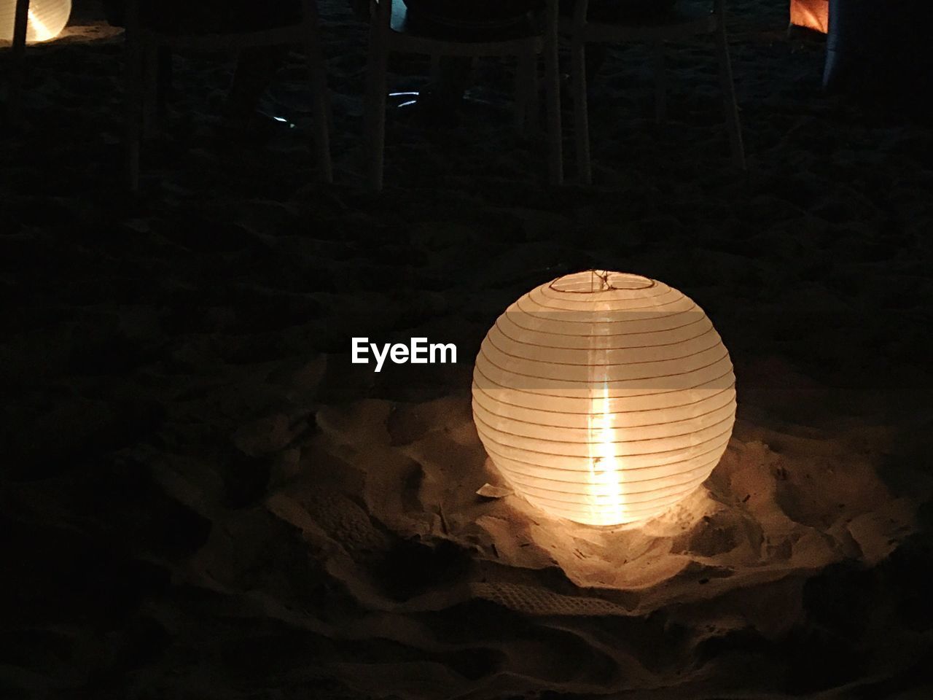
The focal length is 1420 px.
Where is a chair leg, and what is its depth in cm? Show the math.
Location: (376, 106)
Opposite edges: (374, 189), (383, 3)
Apparent span = sqrt((383 - 374)^2 + (189 - 3)^2) = 186 px
Physical span: about 38.2 cm
Distance = focal length * physical span / apparent span = 1420 * 38.2 / 186 = 291.6 cm
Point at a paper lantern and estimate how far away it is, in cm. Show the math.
Location: (603, 397)
Opposite edges: (473, 383), (735, 410)
Apparent span = sqrt((735 - 473)^2 + (410 - 383)^2) = 263 px
Physical span: about 31.4 cm
Distance = focal length * physical span / apparent span = 1420 * 31.4 / 263 = 169.5 cm
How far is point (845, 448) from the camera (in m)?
1.919
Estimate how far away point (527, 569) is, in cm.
171.4
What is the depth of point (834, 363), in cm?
215.4
